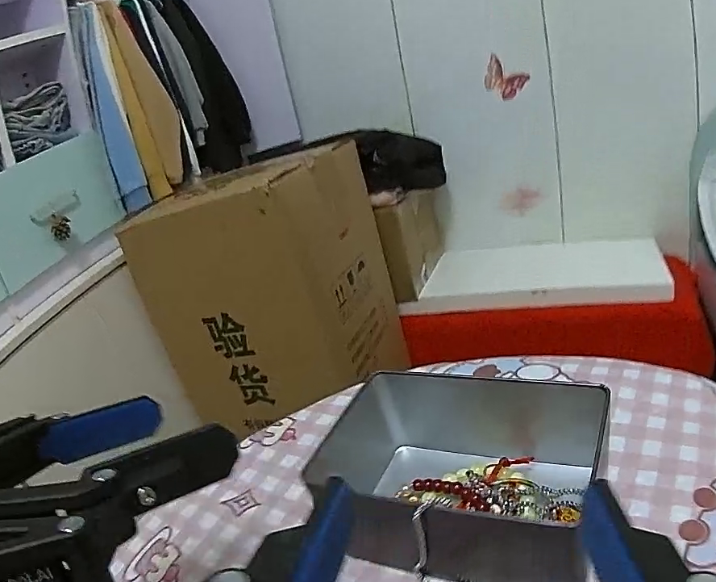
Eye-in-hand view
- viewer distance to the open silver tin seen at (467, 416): 28.7cm
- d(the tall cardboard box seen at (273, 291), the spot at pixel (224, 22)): 95.7cm
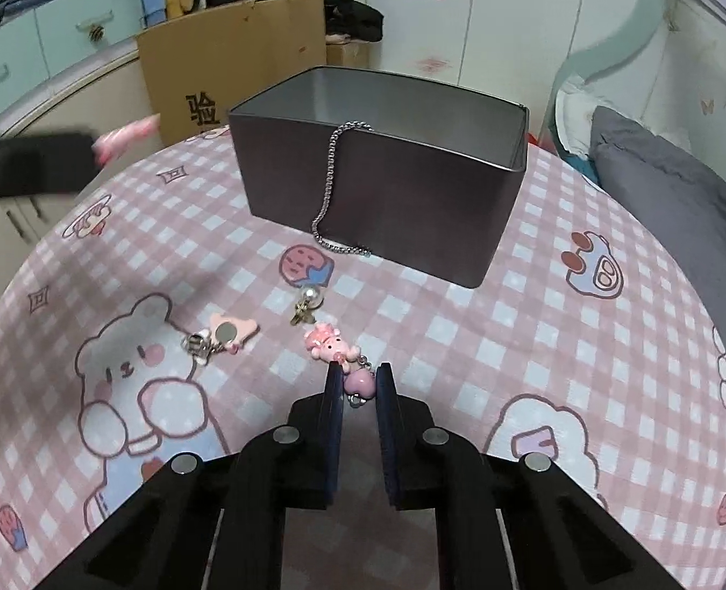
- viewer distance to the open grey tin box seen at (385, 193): 13.8cm
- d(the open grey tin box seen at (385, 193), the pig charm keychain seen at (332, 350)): 6.9cm
